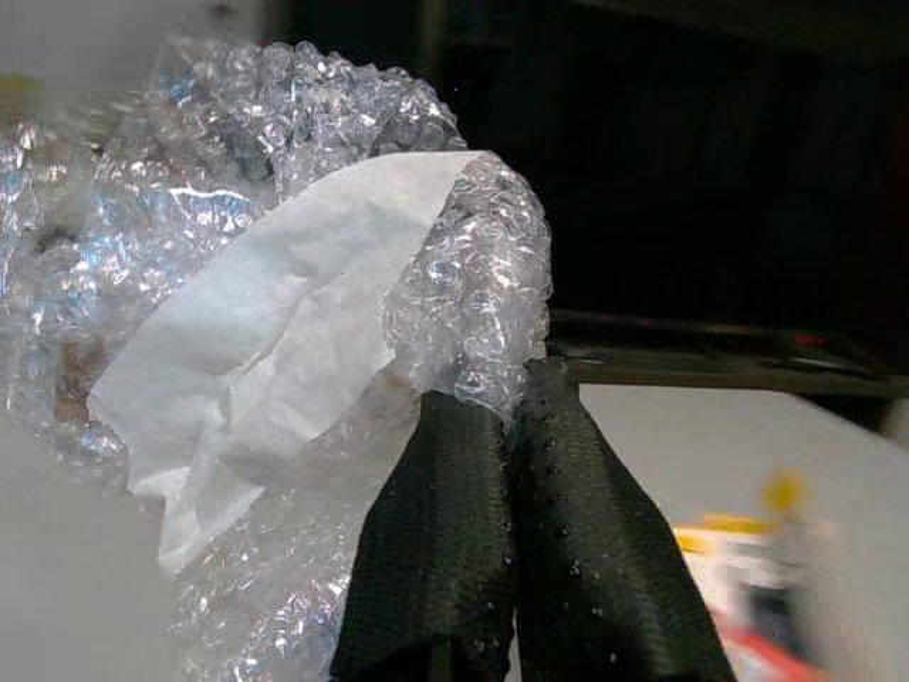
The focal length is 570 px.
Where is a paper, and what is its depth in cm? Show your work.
Position in the image: (253, 358)
Edge pixels: (129, 481), (467, 152)
Size in pixels = √((467 − 129)² + (481 − 152)²) = 472 px
Actual size ≈ 10.4 cm
Distance from the camera = focal length × actual size ÷ size in pixels = 570 × 10.4 ÷ 472 = 12.6 cm
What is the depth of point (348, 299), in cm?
10.9
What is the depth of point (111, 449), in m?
0.13
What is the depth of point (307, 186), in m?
0.13
